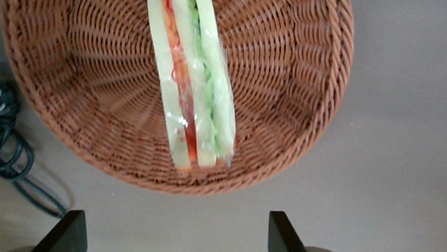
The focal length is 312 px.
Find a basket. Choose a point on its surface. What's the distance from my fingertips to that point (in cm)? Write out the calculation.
Where the fingertips would meet: at (180, 215), depth ≈ 16.3 cm
Basket: at (64, 39), depth ≈ 30.3 cm
Ahead = object depth − fingertip depth = 30.3 − 16.3 = 14.0 cm
Right of the fingertips ≈ -12.3 cm
Down from the fingertips ≈ -12.7 cm
Straight-line distance = √(ahead² + right² + down²) = √(14.0² + (-12.3)² + (-12.7)²) = 22.6 cm
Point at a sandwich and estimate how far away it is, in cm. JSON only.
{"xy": [188, 72], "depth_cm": 23.0}
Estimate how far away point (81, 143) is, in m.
0.326
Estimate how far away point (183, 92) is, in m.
0.229
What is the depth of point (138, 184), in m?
0.342
